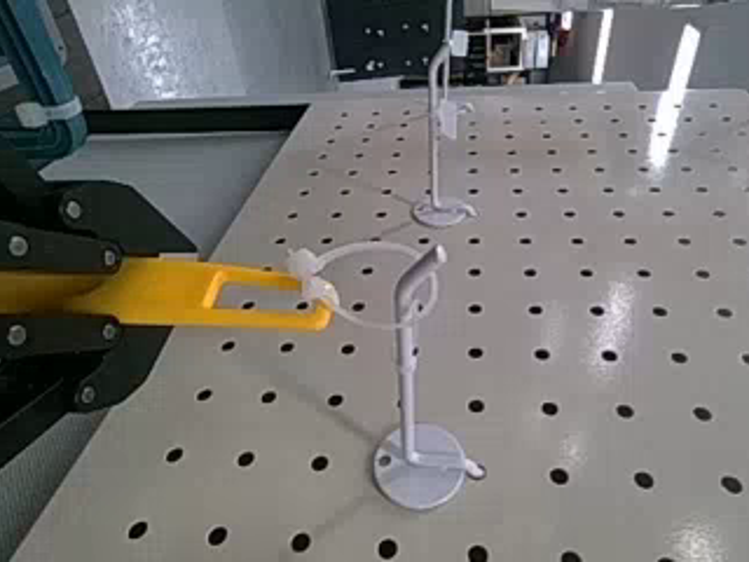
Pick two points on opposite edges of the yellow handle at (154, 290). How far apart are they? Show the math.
Real size: about 1.6 cm
Edge pixels: (153, 325), (156, 259)
Apparent size = sqrt((156 - 153)^2 + (325 - 259)^2) = 66 px
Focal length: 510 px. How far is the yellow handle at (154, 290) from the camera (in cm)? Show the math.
Depth = focal length * real size / apparent size = 510 * 1.6 / 66 = 12.4 cm
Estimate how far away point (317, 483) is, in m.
0.18
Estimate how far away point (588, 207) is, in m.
0.31
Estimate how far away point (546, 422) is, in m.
0.20
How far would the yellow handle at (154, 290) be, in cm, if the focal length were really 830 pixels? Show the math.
Depth = focal length * real size / apparent size = 830 * 1.6 / 66 = 20.1 cm
